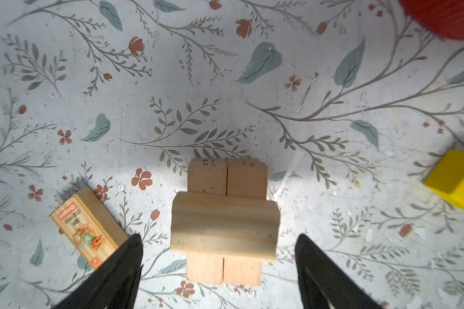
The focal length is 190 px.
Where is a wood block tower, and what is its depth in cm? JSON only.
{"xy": [224, 226], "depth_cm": 10.2}
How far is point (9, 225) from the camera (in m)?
0.16
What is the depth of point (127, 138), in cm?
14.6
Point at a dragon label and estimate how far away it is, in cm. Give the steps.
Pixel: (89, 228)
Endpoints: (76, 230), (98, 248)
Span in pixels = sqrt((98 - 76)**2 + (248 - 230)**2) = 28 px
True span ~ 2.1 cm
Depth = focal length * true span / span in pixels = 190 * 2.1 / 28 = 14.2 cm
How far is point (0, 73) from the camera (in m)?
0.14
